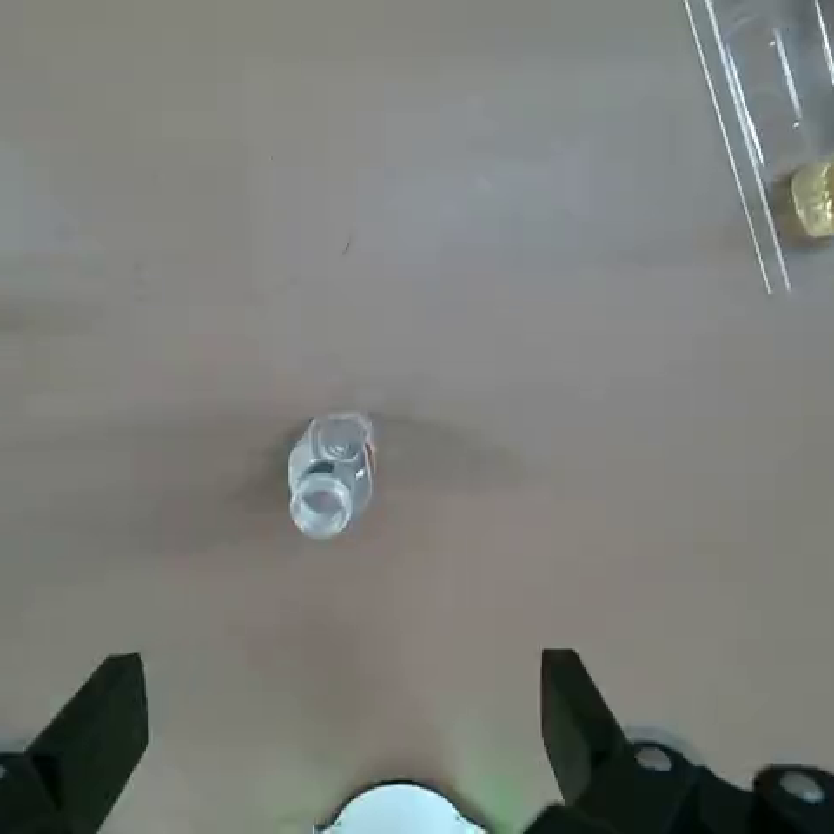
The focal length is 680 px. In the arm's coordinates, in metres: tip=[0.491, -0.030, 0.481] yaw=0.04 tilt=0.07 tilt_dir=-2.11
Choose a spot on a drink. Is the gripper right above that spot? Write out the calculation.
Drink: at (329, 473)
Going straight down, the gripper lands at: (398, 389)
Error right in the picture ~ -0.042 m
Error up in the picture ~ -0.034 m
Picture right, in the arm's axes = (cos(yaw), sin(yaw)) = (cos(0.04), sin(0.04)) = (0.999, 0.040)
Picture up, in the arm's axes = (-sin(yaw), cos(yaw)) = (-0.040, 0.999)
Move = error right * picture right + error up * picture up = -0.042 * (0.999, 0.040) + (-0.034) * (-0.040, 0.999) = (-0.041, -0.036) m
New position = tip + move = (0.491, -0.030) + (-0.041, -0.036) = (0.450, -0.066) m
Distance to move = sqrt((-0.041)**2 + (-0.036)**2) = 0.055 m
Lined up (within 0.02 m)? 0.055 >= 0.02, so no
